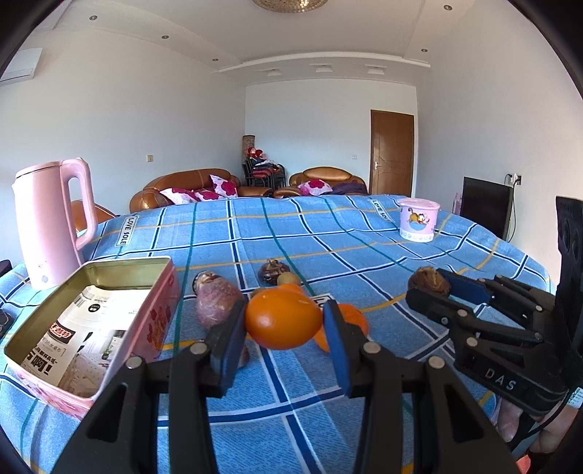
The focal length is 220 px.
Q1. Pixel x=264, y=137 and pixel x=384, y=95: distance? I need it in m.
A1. 2.63 metres

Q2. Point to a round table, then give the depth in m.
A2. This photo doesn't show any round table.

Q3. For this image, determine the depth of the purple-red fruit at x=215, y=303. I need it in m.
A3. 0.17 metres

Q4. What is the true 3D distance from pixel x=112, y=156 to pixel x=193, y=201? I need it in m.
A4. 1.13 metres

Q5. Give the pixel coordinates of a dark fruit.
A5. x=272, y=272

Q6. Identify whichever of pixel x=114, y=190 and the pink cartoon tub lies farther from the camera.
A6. Pixel x=114, y=190

